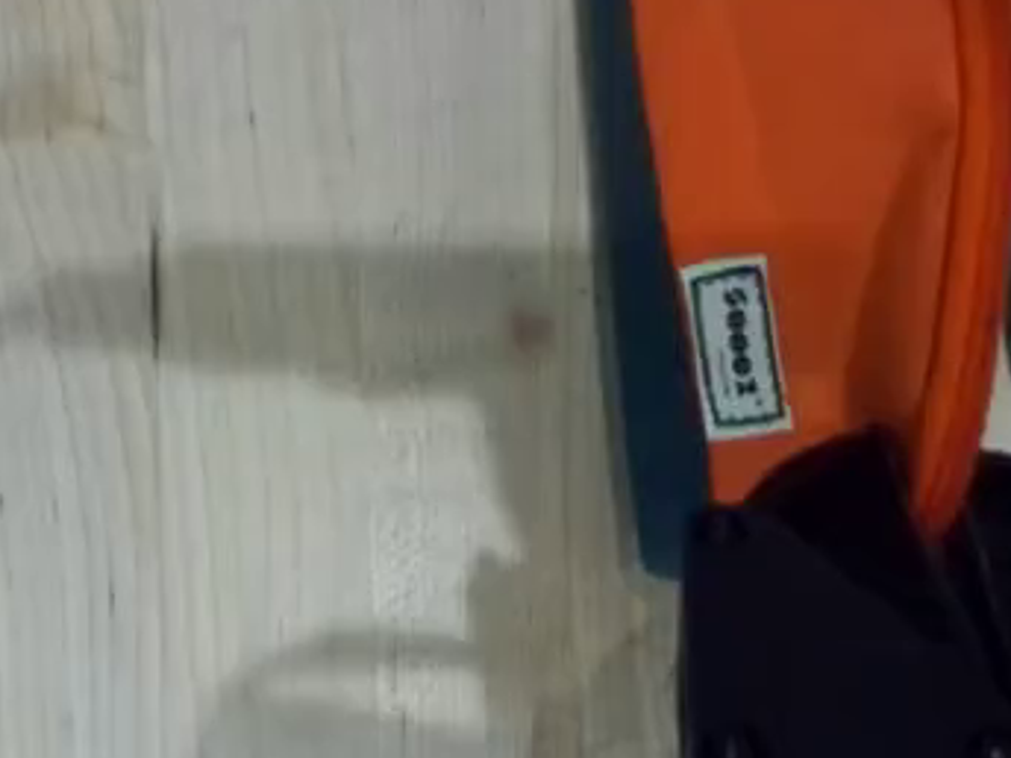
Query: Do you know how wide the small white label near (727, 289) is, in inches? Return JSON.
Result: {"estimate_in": 0.6}
